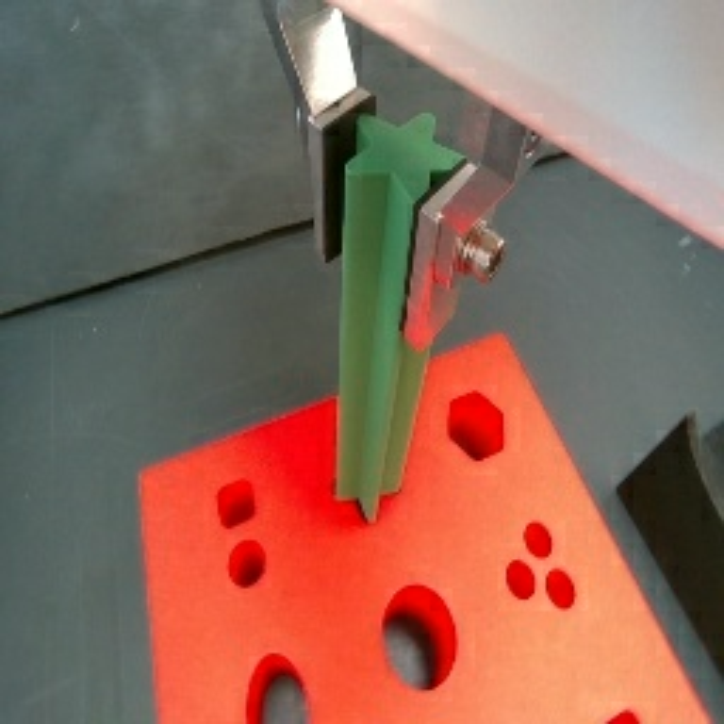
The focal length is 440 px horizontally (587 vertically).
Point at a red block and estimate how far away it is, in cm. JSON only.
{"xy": [530, 606], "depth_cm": 21.6}
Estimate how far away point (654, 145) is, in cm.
6.4
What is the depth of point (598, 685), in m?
0.202
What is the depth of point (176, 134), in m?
0.351
